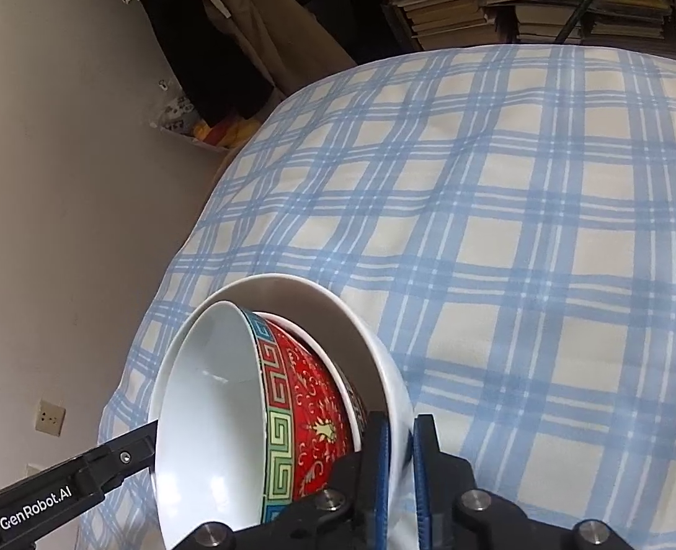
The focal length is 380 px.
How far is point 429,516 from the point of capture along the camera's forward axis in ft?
0.222

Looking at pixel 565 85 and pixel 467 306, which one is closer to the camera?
pixel 467 306

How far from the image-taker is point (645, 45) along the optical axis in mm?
537

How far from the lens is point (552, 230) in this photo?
16.3cm

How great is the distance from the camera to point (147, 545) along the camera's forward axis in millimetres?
205

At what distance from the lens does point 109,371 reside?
0.962 metres

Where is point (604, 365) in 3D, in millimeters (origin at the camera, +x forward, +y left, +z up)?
(120, -104, -33)

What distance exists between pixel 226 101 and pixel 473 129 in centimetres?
81.5

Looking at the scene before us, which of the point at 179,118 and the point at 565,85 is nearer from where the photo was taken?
the point at 565,85

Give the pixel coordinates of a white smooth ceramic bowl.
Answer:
(379,363)

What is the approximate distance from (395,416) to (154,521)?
0.229 meters

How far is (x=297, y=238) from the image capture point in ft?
0.835

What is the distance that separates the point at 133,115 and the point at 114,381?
751mm

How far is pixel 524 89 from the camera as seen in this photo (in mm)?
225

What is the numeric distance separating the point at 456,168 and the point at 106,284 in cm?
102.3

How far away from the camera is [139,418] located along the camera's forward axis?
28.9 centimetres

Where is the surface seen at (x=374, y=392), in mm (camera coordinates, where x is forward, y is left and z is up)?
(126, -12, -40)

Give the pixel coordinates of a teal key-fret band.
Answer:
(280, 425)

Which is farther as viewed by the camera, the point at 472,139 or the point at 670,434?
the point at 472,139
